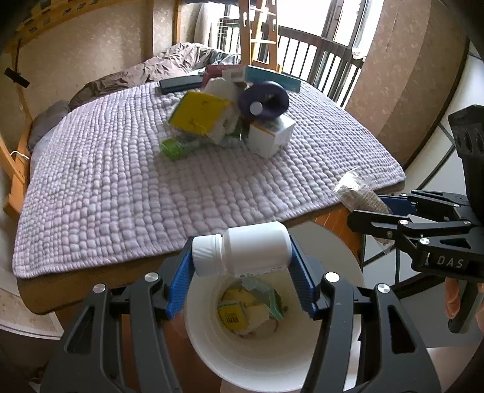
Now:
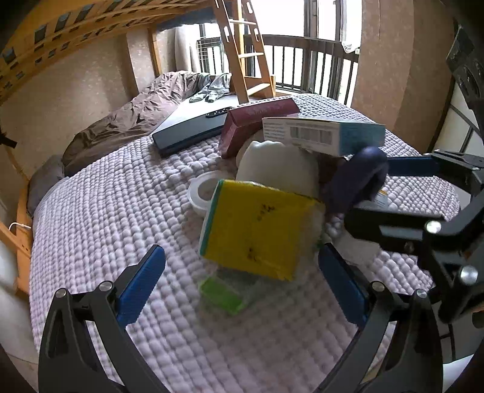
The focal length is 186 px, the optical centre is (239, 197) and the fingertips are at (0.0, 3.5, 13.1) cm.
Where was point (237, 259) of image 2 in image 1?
[184, 123]
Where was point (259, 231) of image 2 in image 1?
[198, 111]
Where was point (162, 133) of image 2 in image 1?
[167, 80]
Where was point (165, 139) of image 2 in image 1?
[167, 84]
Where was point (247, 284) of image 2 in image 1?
[188, 141]
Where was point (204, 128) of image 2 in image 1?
[197, 81]
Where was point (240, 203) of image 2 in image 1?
[192, 99]
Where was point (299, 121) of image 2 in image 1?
[235, 69]
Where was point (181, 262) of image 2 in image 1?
[156, 137]
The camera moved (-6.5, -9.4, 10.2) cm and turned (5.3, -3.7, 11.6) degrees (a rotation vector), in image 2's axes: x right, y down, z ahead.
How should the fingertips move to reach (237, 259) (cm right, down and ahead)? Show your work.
In image 1: (184, 123)
Lens distortion: too large to triangulate
Estimated depth ≈ 11.1 cm
Right of the camera ≈ -0.2 cm
Down from the camera ≈ 3.9 cm
From the fingertips = (right, down, depth) - fingertips = (-0.2, 3.9, 11.1) - (0.0, 3.5, 13.1) = (-0.2, 0.4, -2.0) cm
Between the fingers? yes
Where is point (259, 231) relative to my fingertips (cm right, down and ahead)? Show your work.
In image 1: (198, 111)
Lens distortion: too large to triangulate
Estimated depth ≈ 10.7 cm
Right of the camera = (x - centre x) × depth / focal length = (259 - 239) × 10.7 / 186 = 1.2 cm
Down from the camera = (y - centre y) × depth / focal length = (231 - 197) × 10.7 / 186 = 2.0 cm
From the fingertips = (right, down, depth) - fingertips = (1.2, 2.0, 10.7) - (0.0, 3.5, 13.1) = (1.2, -1.5, -2.4) cm
Between the fingers? no
